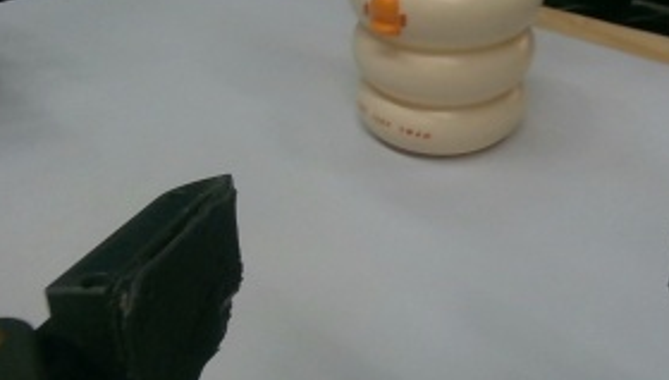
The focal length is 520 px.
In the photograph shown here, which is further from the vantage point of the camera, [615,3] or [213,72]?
[615,3]

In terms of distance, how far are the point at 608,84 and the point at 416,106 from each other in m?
0.163

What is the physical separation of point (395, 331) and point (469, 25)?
14.2 centimetres

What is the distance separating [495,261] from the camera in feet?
0.755

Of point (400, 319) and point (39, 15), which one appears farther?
point (39, 15)

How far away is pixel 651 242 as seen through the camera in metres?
0.228

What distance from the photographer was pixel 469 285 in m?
0.221

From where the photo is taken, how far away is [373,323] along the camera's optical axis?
21.2cm

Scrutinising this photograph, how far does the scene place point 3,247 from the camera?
26.8cm

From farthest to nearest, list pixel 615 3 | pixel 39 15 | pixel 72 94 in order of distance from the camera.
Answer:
pixel 615 3, pixel 39 15, pixel 72 94

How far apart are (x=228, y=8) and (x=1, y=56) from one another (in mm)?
178

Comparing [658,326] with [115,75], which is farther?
[115,75]

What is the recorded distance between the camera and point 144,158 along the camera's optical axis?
1.029ft

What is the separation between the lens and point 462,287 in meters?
0.221

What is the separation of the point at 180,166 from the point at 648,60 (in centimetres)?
33.6

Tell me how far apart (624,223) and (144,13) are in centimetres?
43.4

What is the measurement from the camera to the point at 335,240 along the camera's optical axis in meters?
0.250

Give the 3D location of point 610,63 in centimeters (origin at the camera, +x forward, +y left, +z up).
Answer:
(36.1, -20.5, 9.4)

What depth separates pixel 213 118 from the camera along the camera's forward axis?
13.42 inches

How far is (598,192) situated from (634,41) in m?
0.247

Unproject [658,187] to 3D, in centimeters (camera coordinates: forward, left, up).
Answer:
(25.5, -17.1, 0.1)

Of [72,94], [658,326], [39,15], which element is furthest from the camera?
[39,15]

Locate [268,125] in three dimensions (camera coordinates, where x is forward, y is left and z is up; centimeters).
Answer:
(33.0, 3.9, 4.0)
